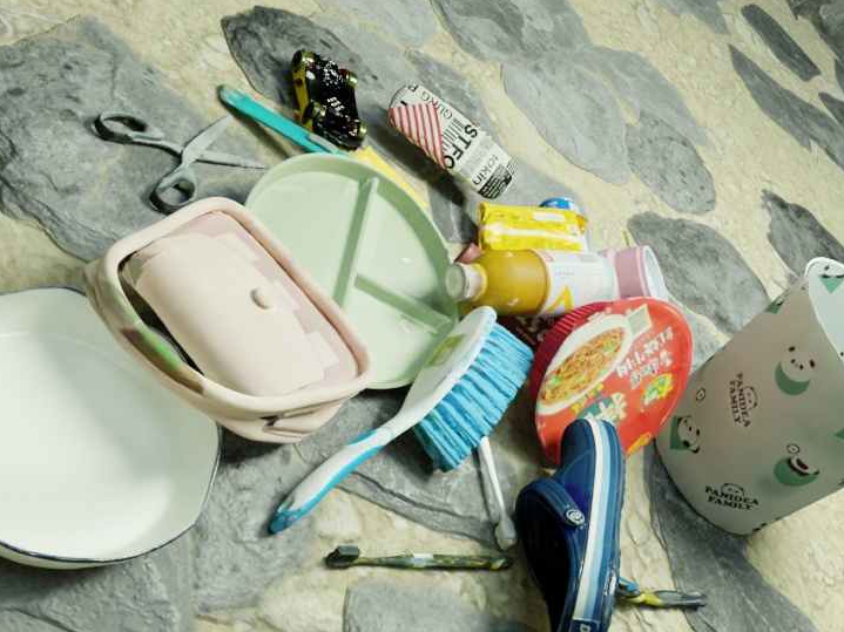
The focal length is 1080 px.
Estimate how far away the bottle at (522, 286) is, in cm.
105.6
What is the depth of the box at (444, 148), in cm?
122.8
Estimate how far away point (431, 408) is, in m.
0.878
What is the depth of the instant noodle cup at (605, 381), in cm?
107.0
